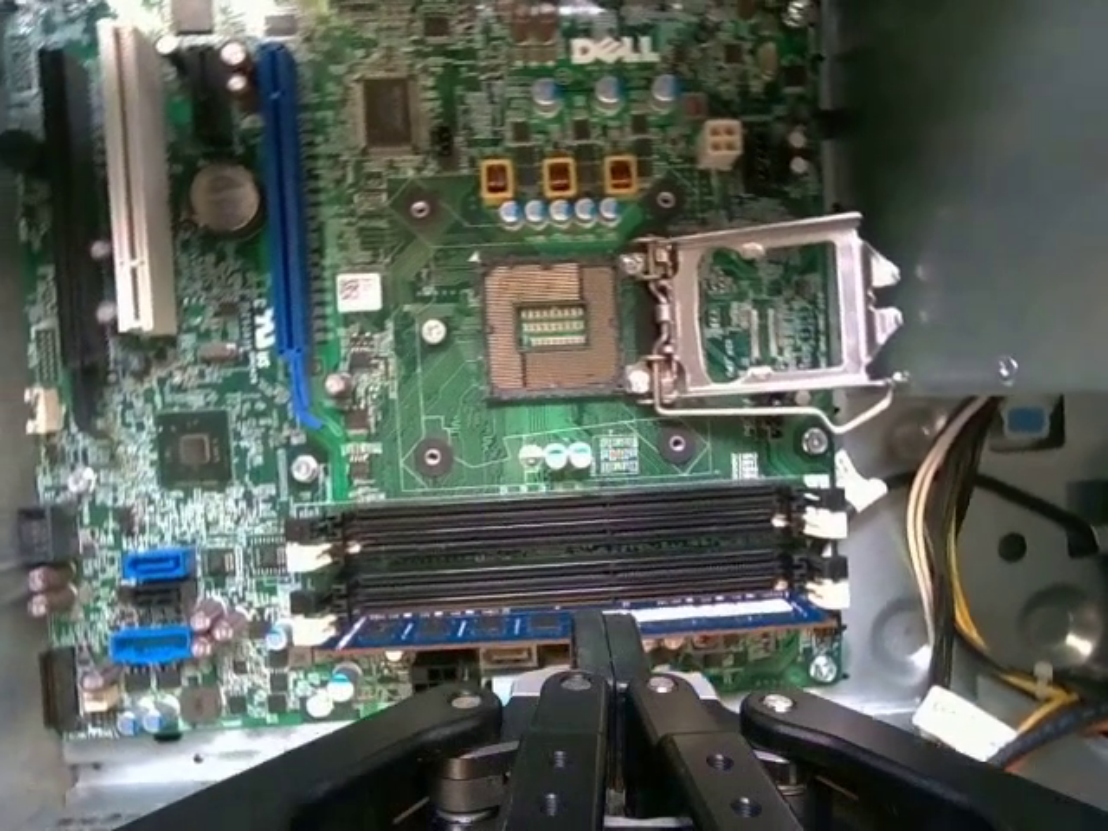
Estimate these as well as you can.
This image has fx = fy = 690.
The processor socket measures 39 millimetres across.
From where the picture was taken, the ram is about 194 millimetres away.
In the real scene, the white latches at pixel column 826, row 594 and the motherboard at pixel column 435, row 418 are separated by 127 millimetres, point to point.
